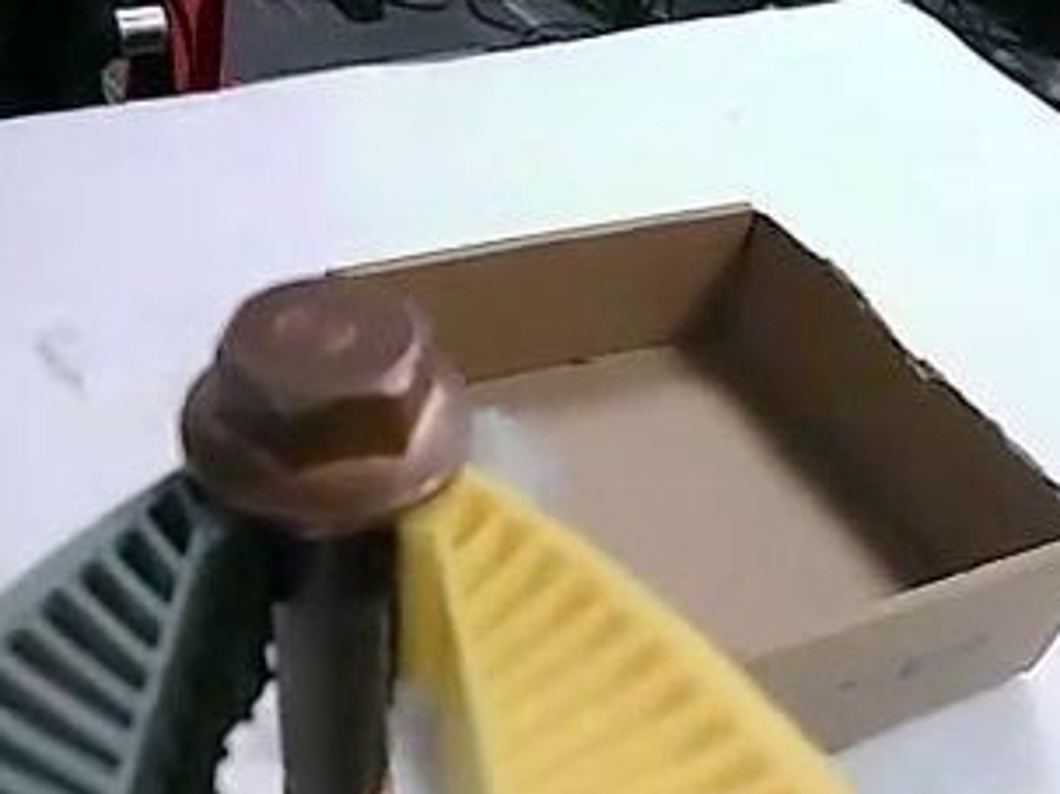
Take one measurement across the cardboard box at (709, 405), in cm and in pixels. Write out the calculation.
Actual span ≈ 16.5 cm
Edges: (539, 239), (996, 683)
Apparent span = √((996 − 539)² + (683 − 239)²) = 637 px
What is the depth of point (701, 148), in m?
0.62
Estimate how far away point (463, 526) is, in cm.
11.3
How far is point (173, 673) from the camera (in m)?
0.10
